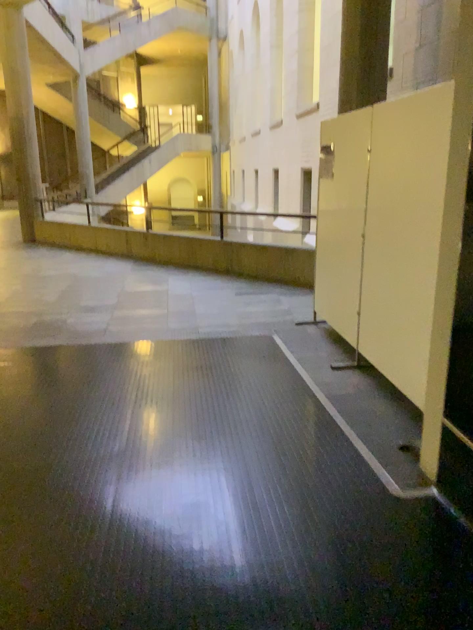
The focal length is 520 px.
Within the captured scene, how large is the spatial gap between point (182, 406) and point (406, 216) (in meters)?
1.79

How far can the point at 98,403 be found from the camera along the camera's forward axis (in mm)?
3242

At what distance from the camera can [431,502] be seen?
7.13 feet

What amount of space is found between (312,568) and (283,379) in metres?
1.96

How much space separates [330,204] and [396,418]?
6.77 ft

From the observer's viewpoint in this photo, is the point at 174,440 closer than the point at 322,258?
Yes

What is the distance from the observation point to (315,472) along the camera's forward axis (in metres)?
2.42

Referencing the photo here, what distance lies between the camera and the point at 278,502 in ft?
7.20

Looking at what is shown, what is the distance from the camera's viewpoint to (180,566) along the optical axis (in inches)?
71.1

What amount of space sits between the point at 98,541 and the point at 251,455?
89 centimetres

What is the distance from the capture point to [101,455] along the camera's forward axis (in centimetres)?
260

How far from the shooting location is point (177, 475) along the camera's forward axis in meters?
2.41

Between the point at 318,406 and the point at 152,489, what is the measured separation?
1.26 metres

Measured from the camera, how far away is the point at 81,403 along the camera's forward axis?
323 cm

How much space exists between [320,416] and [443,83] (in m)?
1.87

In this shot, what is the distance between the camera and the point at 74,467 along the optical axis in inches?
97.6

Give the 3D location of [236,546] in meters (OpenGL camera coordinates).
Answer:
(0.00, -0.88, -1.92)

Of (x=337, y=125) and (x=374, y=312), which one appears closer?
(x=374, y=312)

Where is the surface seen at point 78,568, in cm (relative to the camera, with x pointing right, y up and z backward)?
(-54, -90, -180)

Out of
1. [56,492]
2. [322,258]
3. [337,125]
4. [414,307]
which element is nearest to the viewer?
[56,492]

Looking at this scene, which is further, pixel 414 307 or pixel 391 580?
pixel 414 307

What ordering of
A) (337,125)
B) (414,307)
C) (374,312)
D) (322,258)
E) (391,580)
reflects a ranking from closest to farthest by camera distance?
1. (391,580)
2. (414,307)
3. (374,312)
4. (337,125)
5. (322,258)

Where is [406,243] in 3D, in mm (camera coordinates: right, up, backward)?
(1044, 394, -3188)
